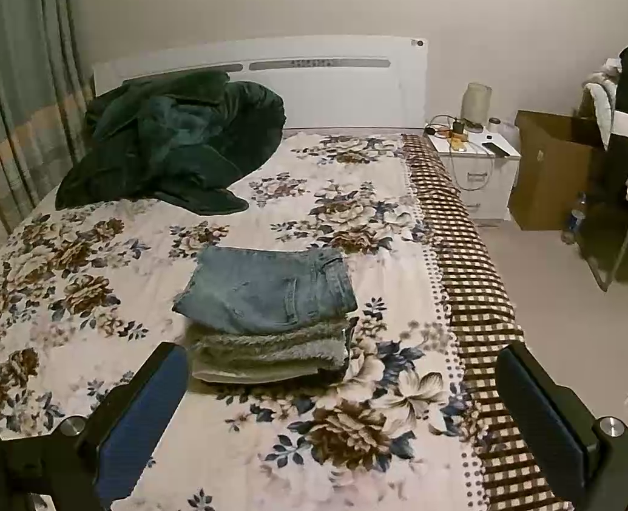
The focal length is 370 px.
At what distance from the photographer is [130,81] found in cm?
187.1

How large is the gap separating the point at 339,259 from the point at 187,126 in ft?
3.498

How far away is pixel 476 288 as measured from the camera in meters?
0.978

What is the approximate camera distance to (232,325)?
2.210ft

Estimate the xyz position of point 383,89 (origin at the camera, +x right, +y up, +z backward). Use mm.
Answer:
(368, 903, -1872)

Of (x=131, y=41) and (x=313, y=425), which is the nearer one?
(x=313, y=425)

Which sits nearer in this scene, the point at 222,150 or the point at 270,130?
the point at 222,150

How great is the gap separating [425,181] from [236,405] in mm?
1131

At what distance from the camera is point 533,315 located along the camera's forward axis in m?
1.558

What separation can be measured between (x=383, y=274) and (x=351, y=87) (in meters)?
1.265

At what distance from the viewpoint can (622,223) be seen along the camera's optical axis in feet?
5.856

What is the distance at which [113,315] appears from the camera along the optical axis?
957 millimetres

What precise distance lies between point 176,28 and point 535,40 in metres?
2.059

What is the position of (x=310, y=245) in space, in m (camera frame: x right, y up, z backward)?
(-0.011, 0.030, -1.176)

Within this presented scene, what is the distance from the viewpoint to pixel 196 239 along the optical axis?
1.216 m

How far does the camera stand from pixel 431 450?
648mm

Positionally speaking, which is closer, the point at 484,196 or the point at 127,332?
the point at 127,332

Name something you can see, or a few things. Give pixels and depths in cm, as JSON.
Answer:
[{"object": "nightstand", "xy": [482, 172], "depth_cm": 183.7}, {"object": "cardboard box", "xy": [548, 166], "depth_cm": 174.1}, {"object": "jeans", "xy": [270, 291], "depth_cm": 73.7}]
